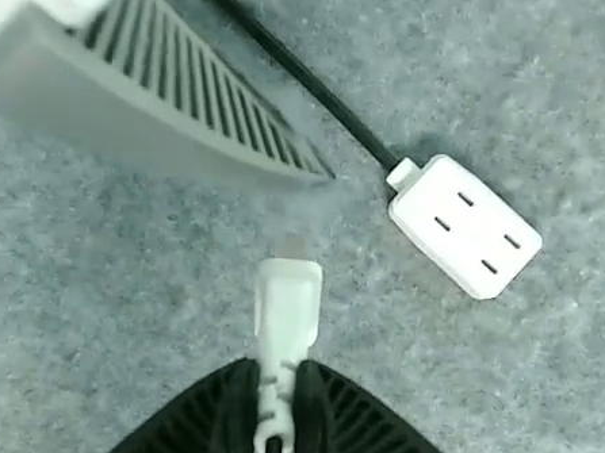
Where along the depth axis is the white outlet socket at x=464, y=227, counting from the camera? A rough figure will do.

It's 8 in away.

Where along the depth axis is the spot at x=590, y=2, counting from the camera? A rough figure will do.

It's 9 in away.

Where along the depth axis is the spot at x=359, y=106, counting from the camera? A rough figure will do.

It's 9 in away.

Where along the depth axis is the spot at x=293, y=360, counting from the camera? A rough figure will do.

It's 5 in away.

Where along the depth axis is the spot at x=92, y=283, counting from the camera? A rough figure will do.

It's 9 in away.

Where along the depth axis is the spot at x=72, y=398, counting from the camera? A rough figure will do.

It's 9 in away.

